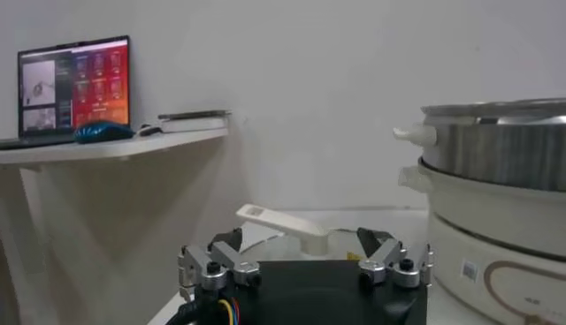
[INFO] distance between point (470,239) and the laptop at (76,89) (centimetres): 98.1
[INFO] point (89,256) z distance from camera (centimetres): 97.4
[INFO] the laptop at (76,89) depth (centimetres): 81.5
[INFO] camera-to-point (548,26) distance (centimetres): 53.8
